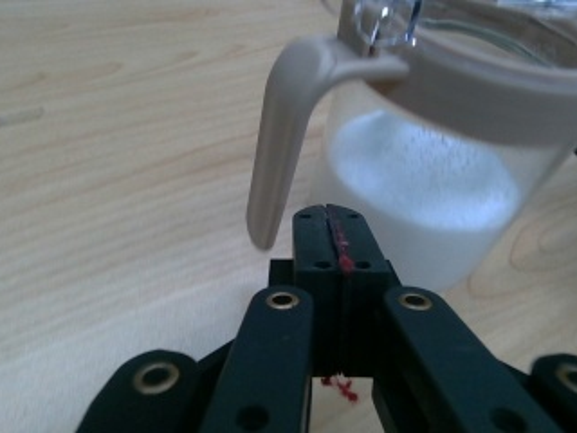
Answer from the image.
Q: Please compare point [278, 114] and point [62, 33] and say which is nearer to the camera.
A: Point [278, 114]
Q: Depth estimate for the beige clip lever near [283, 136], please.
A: About 101 mm
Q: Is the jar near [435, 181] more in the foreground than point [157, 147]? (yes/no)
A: Yes
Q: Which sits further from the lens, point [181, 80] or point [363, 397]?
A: Point [181, 80]
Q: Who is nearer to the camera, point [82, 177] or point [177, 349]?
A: Point [177, 349]
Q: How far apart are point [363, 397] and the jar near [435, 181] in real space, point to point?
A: About 70 mm
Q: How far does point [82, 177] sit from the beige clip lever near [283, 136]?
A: About 118 mm
